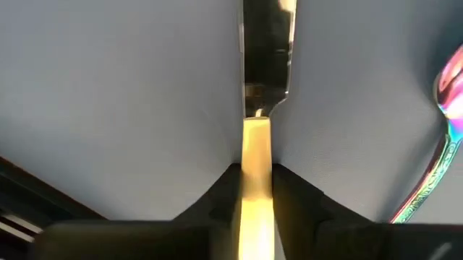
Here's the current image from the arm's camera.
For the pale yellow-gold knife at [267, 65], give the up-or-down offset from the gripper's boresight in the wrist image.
Up: 0.050 meters.
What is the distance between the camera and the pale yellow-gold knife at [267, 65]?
Approx. 0.073 meters.
